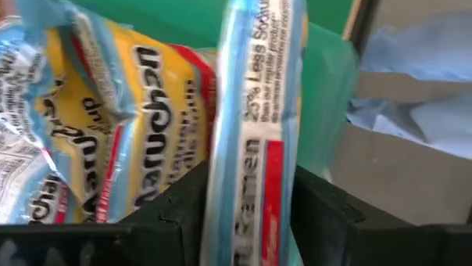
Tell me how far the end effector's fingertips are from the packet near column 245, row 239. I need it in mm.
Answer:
36 millimeters.
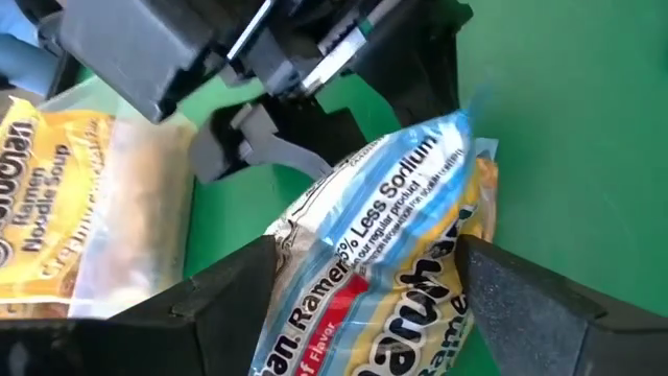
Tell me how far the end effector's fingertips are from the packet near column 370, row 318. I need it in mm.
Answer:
21 millimeters.
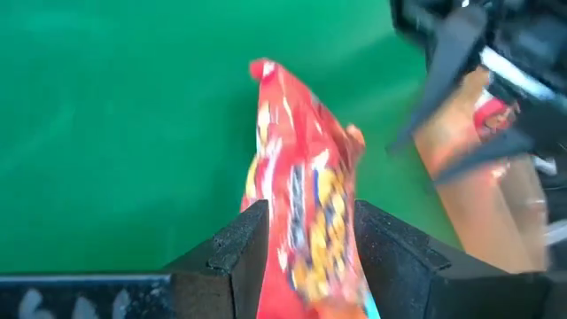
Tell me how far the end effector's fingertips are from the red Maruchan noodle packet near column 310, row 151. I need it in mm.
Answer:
53 millimeters.
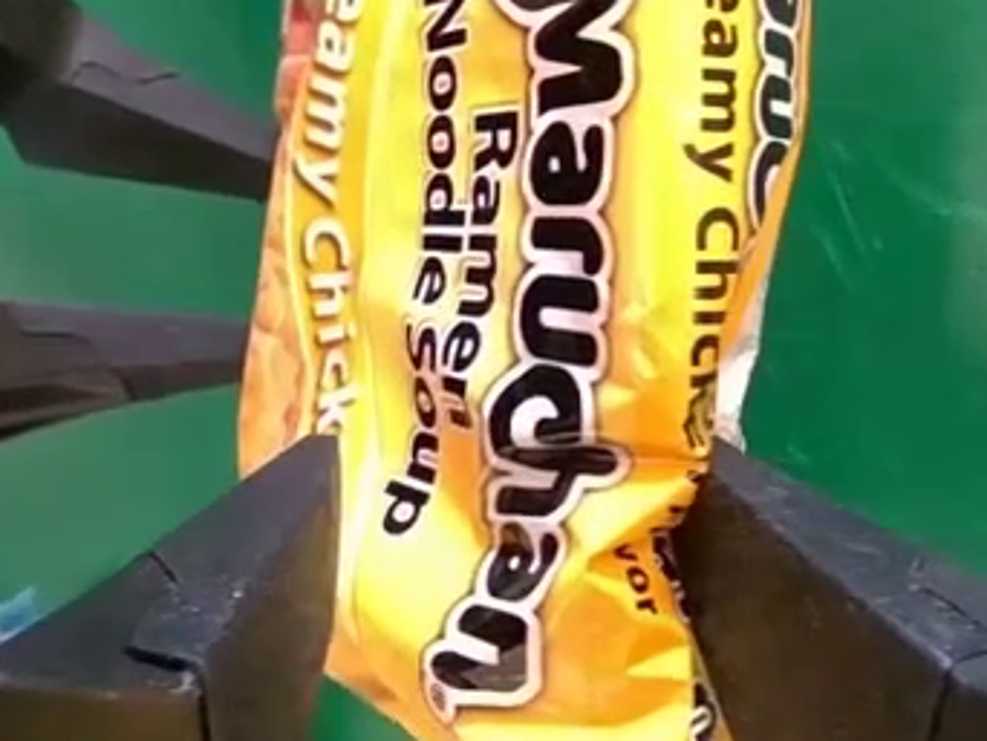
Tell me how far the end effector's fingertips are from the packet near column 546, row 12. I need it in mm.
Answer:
53 millimeters.
